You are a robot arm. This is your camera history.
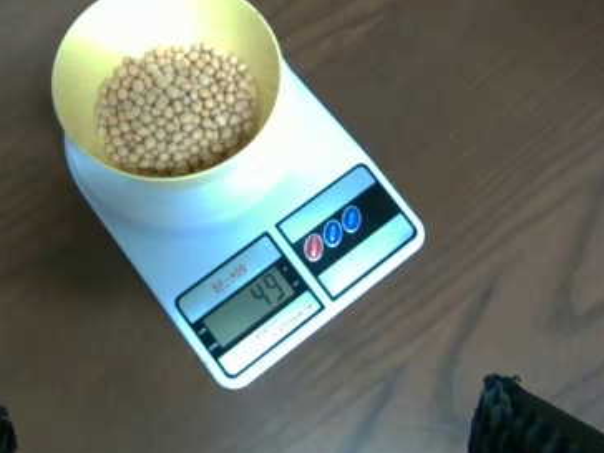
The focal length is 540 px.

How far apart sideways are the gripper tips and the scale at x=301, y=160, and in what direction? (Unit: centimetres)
Right 3.7 centimetres.
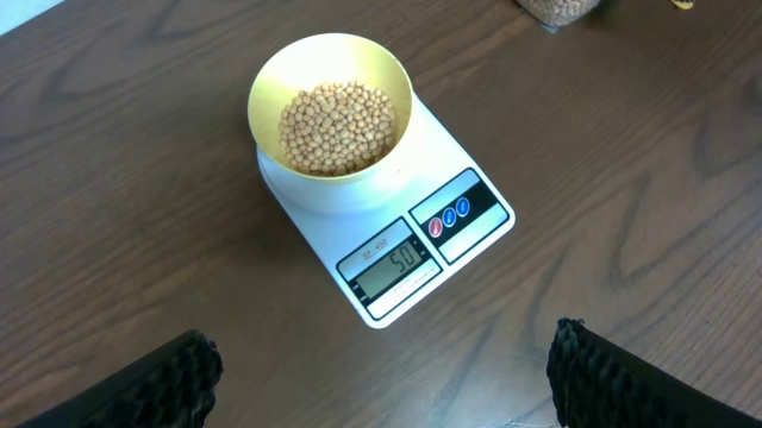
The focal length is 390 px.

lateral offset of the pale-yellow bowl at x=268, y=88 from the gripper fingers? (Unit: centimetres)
Left 8.7 centimetres.
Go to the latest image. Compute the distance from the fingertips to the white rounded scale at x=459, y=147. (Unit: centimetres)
26.4 centimetres.
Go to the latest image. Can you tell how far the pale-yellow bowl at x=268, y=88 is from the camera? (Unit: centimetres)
29.1 centimetres.
